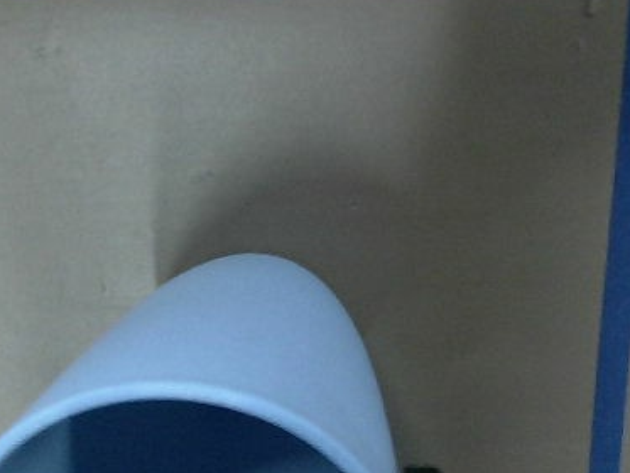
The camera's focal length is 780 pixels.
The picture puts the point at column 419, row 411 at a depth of 240 mm.
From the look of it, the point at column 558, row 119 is 211 mm from the camera.
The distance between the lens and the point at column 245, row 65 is 207 mm.
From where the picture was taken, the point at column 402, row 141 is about 213 mm away.
